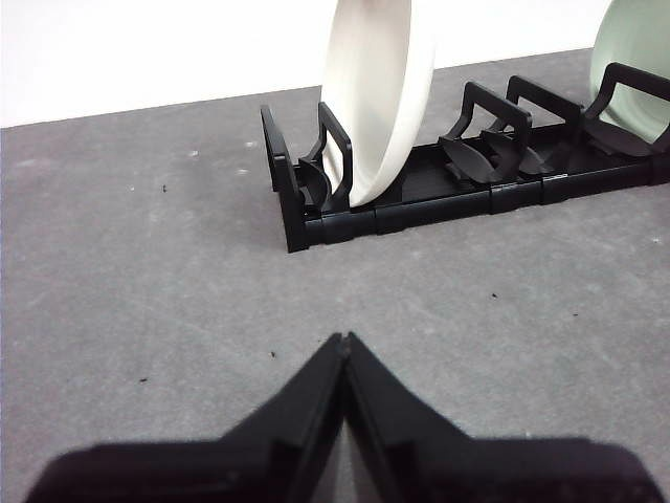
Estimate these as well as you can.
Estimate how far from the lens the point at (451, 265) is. 13.3 inches
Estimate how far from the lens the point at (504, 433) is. 9.0 inches
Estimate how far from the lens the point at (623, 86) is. 18.8 inches
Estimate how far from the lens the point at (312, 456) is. 3.2 inches
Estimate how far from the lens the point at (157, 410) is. 9.9 inches
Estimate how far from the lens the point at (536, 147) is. 18.4 inches
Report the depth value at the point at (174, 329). 11.9 inches
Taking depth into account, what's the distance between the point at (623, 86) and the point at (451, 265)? 11.9 inches
